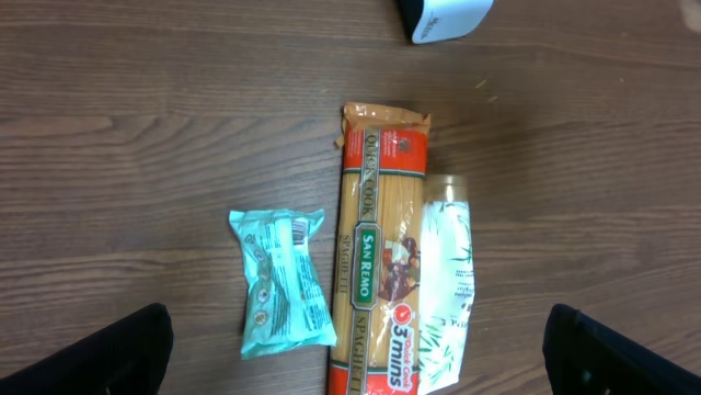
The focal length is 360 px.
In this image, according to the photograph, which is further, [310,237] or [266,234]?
[310,237]

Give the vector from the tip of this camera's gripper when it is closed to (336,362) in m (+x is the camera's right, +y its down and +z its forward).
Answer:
(-0.013, 0.114, 0.226)

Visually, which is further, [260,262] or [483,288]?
[483,288]

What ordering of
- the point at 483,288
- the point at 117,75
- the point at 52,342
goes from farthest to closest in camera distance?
the point at 483,288, the point at 117,75, the point at 52,342

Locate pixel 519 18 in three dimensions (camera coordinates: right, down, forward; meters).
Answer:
(0.218, -0.235, 0.458)

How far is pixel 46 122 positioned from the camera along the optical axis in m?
0.307

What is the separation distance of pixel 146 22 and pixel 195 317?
0.283 meters

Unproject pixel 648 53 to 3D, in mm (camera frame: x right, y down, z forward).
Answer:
(431, -211, 511)

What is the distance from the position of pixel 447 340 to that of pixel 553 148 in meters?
0.275

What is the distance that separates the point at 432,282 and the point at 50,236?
343mm

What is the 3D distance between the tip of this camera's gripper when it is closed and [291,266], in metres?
0.226

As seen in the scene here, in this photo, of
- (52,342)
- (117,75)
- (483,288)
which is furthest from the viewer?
(483,288)

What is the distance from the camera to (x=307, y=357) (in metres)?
0.337

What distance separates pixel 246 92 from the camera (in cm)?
35.5

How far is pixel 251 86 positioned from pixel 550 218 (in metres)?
0.375

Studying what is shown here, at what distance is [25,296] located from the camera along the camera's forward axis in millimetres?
287

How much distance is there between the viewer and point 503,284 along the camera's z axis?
15.77 inches

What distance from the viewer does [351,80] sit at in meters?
0.386

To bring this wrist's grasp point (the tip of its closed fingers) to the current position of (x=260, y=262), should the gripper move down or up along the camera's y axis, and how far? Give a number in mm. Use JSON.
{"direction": "down", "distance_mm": 24}

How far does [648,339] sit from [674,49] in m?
0.421

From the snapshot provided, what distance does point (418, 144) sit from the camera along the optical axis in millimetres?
354

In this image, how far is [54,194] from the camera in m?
0.302

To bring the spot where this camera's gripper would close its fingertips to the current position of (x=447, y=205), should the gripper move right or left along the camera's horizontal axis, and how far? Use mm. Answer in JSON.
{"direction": "right", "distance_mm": 95}

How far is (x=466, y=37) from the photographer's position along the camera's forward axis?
432 mm

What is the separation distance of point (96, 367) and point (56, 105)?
0.341 meters

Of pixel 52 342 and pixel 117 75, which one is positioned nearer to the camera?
pixel 52 342

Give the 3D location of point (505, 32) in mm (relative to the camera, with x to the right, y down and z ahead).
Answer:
(195, -211, 449)
